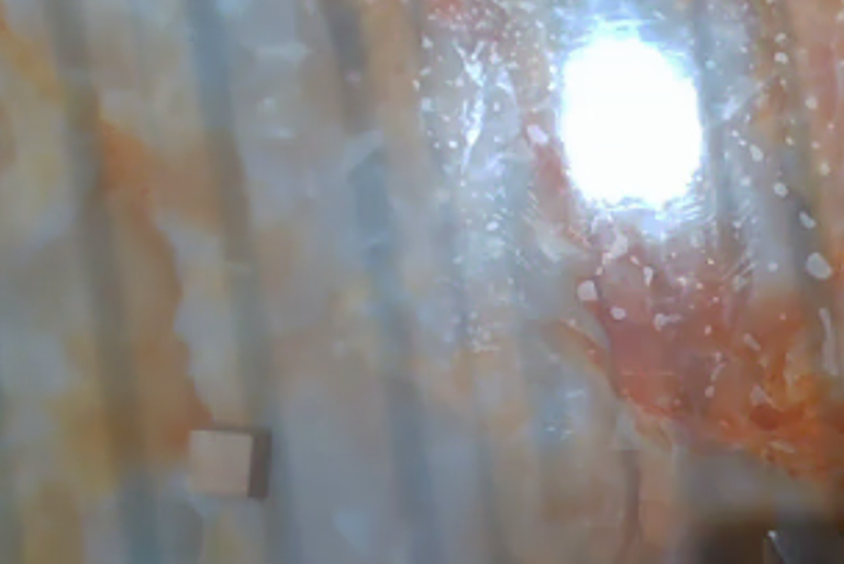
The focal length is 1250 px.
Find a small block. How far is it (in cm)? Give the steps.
Location: (229, 454)
Endpoints: (190, 462), (267, 462)
Apparent size = 267 - 190 = 77 px
Real size ≈ 2.5 cm
Depth = focal length * real size / apparent size = 1250 * 2.5 / 77 = 40.6 cm
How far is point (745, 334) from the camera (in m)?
0.400
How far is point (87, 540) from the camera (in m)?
0.409
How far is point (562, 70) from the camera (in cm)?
40.5
